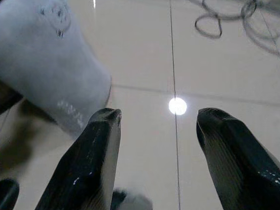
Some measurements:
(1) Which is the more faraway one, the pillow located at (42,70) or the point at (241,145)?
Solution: pillow located at (42,70)
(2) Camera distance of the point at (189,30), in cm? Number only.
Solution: 95.2
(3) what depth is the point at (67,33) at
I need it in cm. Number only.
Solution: 47.4
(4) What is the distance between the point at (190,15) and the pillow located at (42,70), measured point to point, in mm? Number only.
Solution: 828
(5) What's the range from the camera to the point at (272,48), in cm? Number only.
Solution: 96.0
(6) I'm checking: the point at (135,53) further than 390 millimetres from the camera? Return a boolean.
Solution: true
